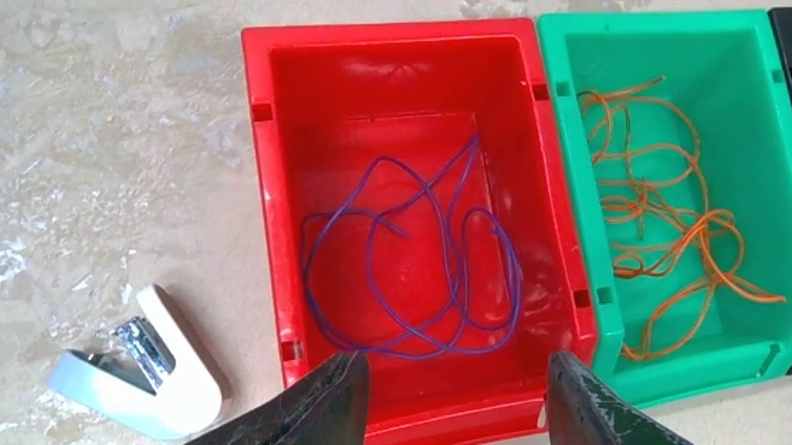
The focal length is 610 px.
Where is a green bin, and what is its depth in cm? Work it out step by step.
Location: (706, 48)
Edges: (664, 13), (725, 387)
Size in the image = √((725 − 664)² + (387 − 13)²) = 379 px
Physical size ≈ 18.3 cm
Distance = focal length × physical size ÷ size in the image = 610 × 18.3 ÷ 379 = 29.5 cm
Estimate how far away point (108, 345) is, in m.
0.270
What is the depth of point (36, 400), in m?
0.259
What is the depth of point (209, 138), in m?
0.295
